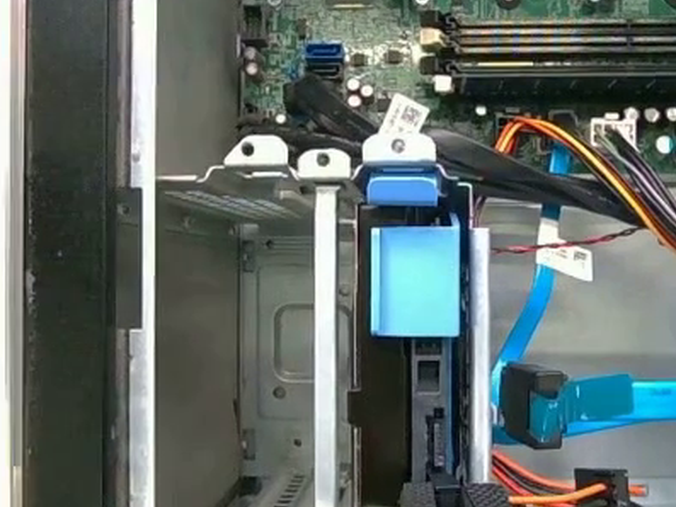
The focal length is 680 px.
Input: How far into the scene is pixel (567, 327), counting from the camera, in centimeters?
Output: 30.6
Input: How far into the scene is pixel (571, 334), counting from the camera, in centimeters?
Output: 30.6
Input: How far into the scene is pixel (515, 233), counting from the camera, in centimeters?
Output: 30.8
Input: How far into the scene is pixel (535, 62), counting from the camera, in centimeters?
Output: 28.8
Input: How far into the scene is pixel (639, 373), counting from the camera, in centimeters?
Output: 30.1
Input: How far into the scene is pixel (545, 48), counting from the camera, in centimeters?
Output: 28.4
